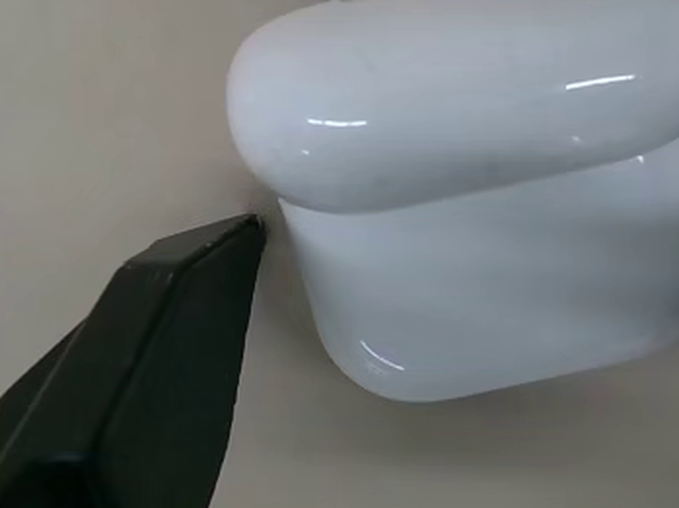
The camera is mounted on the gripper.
How far would I have to move to get from the point at (572, 115) to the white case located at (493, 154) in a straight line?
9 mm

depth from camera for the white case located at (493, 154)
76 mm

Estimate the camera's range to the point at (629, 154).
78 mm

Any idea how far the point at (551, 290) is from the point at (150, 34)?
59 mm

As seen in the photo, which lies farther from the camera: the point at (150, 34) or the point at (572, 115)?
the point at (150, 34)

